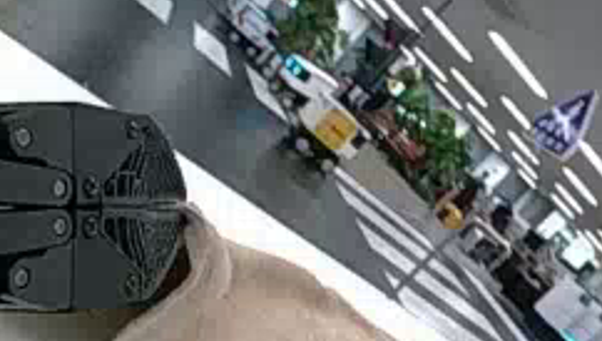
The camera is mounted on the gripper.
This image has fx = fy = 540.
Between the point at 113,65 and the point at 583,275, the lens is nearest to the point at 113,65.
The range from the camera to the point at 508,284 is 683 centimetres.
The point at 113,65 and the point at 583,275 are 598 centimetres apart.
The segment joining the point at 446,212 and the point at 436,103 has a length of 144 centimetres.
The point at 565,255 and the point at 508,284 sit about 83 centimetres from each other.
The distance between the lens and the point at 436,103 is 688 centimetres.
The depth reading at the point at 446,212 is 694 centimetres.
